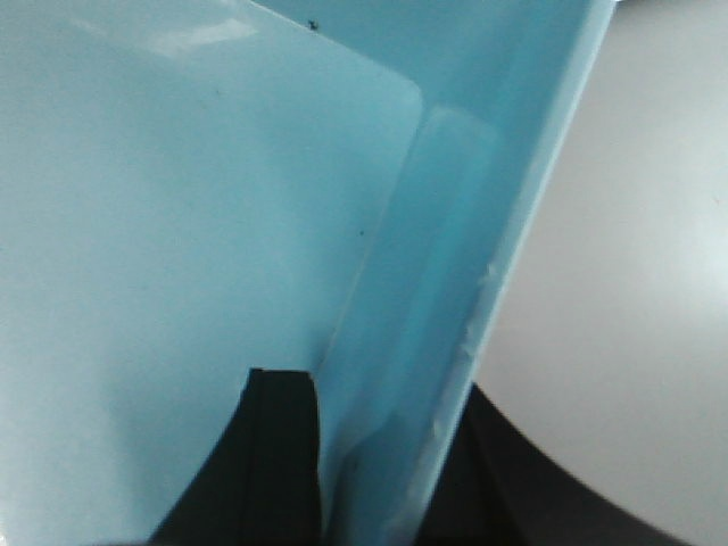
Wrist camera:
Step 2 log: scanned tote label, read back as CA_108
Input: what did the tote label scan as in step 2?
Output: CA_108
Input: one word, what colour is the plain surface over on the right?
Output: Grey
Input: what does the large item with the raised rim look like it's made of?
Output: It looks like it's made of smooth plastic.
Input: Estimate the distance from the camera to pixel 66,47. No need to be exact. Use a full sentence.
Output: Seen from the camera, pixel 66,47 lies at a depth of 0.15 m.
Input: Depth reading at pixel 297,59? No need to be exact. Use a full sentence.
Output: From the look of it, pixel 297,59 is 0.16 m from the camera.
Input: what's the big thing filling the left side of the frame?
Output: a light blue open container
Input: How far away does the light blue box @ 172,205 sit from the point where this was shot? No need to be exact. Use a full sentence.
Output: The image puts the light blue box @ 172,205 at a depth of 0.15 m.
